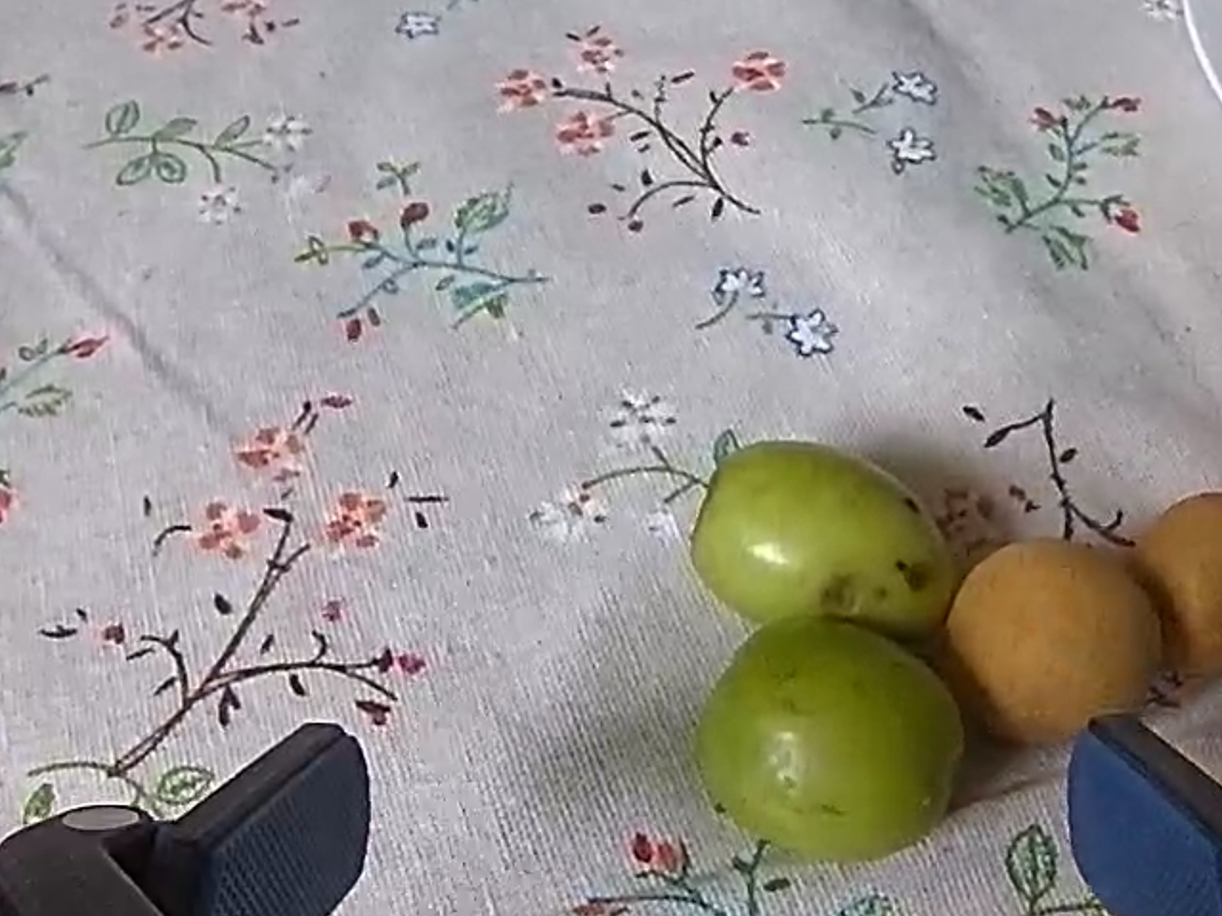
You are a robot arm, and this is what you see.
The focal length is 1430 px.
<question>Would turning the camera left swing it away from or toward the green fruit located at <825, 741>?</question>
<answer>away from</answer>
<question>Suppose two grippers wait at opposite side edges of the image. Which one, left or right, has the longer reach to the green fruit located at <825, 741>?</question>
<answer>left</answer>
